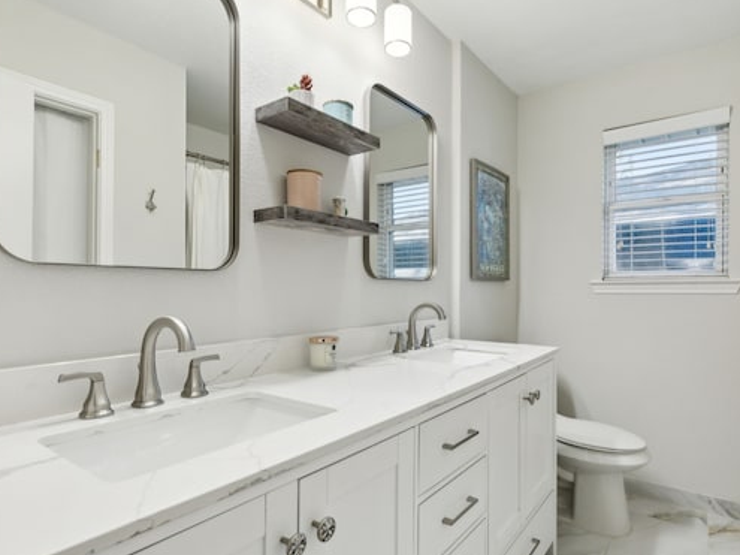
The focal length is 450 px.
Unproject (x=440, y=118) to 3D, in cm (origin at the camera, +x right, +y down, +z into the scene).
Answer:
(35, -78, 220)

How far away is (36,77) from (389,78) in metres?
1.29

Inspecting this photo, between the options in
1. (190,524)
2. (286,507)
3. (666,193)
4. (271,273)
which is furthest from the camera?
(666,193)

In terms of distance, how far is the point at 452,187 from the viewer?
2268mm

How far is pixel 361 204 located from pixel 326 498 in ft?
3.90

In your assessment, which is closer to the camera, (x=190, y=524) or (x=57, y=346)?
(x=190, y=524)

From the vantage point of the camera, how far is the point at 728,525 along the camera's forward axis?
201 cm

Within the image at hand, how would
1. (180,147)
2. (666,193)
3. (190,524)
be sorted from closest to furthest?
(190,524), (180,147), (666,193)

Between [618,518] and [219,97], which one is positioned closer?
[219,97]

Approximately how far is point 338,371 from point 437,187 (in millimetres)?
1126

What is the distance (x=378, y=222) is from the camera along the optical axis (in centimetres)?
180

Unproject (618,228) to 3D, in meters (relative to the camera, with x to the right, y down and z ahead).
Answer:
(1.44, -0.29, 2.50)

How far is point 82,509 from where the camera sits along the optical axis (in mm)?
538

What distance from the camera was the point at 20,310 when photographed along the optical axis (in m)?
0.92

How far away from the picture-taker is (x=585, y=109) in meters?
2.61

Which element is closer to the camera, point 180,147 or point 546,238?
point 180,147

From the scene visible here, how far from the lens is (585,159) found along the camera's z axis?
2594 mm

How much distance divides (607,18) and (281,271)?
6.41 ft

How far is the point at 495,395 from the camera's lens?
132 centimetres

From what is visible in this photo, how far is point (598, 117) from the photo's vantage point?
101 inches

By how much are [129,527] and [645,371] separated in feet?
8.51

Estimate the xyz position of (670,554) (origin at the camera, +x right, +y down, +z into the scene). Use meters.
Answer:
(1.29, 1.18, 1.81)

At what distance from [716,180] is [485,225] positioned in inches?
47.1
